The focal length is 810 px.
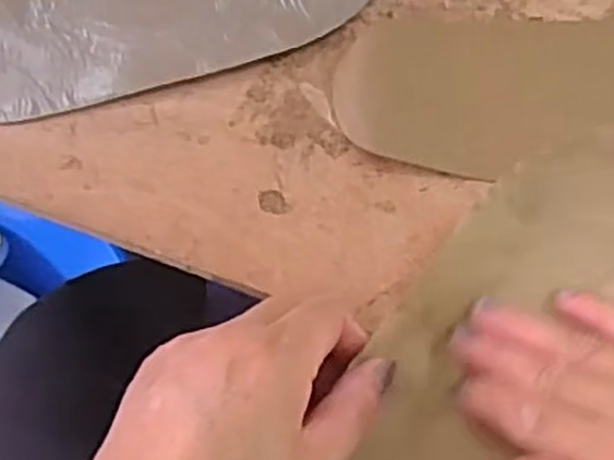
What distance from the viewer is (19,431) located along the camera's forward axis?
56.2 cm

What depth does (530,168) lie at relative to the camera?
34.2 centimetres

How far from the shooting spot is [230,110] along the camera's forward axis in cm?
42.0

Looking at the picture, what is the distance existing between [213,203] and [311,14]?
12.3cm

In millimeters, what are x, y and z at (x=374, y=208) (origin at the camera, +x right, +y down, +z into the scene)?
(34, -10, 396)

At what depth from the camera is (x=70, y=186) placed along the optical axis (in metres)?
0.41

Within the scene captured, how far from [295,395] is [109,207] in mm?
160

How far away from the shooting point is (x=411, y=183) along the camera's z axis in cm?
40.1

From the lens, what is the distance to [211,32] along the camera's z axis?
0.44 m

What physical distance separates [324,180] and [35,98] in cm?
15.5

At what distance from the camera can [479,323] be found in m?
0.34

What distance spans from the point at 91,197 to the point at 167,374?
5.23 inches

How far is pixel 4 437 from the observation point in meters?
0.56

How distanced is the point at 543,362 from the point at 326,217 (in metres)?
0.13

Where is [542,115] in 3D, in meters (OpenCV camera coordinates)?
(0.122, -0.059, 0.411)

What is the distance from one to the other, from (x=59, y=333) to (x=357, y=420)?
333 mm

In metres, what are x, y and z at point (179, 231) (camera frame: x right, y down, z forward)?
(-0.060, 0.001, 0.394)

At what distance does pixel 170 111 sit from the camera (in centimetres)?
42.2
